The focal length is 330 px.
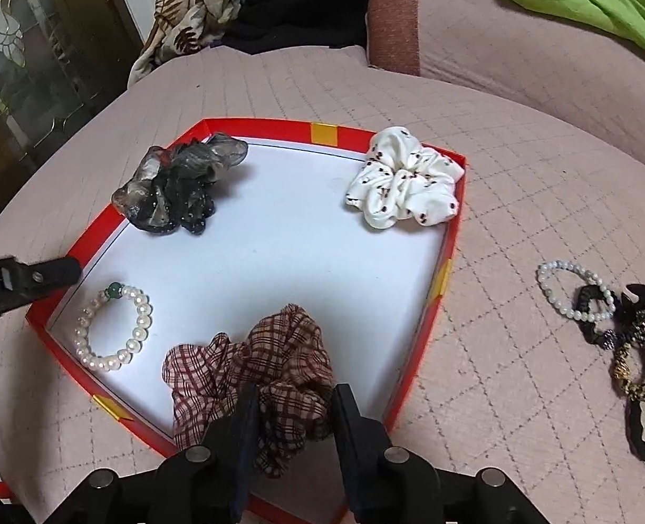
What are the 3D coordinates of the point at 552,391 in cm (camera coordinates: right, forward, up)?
(14.0, 14.6, -6.9)

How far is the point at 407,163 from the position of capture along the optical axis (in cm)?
21.2

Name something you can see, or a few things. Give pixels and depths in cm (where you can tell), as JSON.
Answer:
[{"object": "plaid scrunchie", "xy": [256, 360], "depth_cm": 13.5}, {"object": "red tray", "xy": [430, 303]}]

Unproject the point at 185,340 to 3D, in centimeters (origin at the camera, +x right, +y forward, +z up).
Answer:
(-8.2, 17.8, -4.6)

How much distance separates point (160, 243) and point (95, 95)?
1.002 meters

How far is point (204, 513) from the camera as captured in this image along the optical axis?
0.054 metres

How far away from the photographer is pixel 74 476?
4.92 inches

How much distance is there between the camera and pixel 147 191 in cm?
21.8

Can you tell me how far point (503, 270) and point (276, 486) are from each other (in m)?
0.194

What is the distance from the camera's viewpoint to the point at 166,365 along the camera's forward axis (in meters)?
0.138

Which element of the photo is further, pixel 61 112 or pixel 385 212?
pixel 61 112

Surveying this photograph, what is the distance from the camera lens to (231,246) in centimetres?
22.2

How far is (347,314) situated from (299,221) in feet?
0.269

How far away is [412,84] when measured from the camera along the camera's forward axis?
1.329 feet

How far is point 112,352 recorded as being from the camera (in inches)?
6.91

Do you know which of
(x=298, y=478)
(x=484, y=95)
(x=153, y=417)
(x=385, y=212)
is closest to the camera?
(x=298, y=478)

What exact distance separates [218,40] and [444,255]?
0.759m

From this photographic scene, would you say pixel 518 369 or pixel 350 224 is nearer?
pixel 518 369
